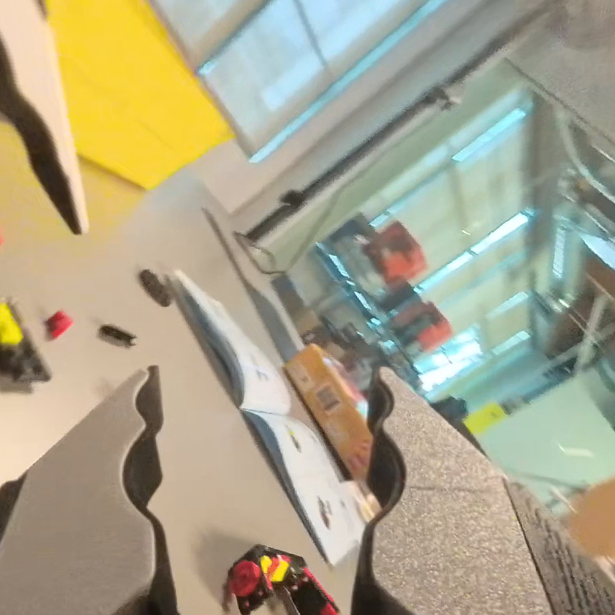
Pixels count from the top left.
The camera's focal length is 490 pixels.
- If you measured straight from the point at [357, 214] to the point at [316, 47] with a ruler, what would you get? (in cm)
- approx 112.8 centimetres
- At what distance from the camera does the lego model seen at [311, 598] appear? (in cm)
- The lego model seen at [311, 598] sits about 23.5 centimetres away.
- Estimate depth: the point at [160, 540]. (in cm)
- 7.1 centimetres from the camera.
- Compare the depth of the point at [263, 93] and the point at [65, 202]. Which is farther?
- The point at [263, 93], I'd say.
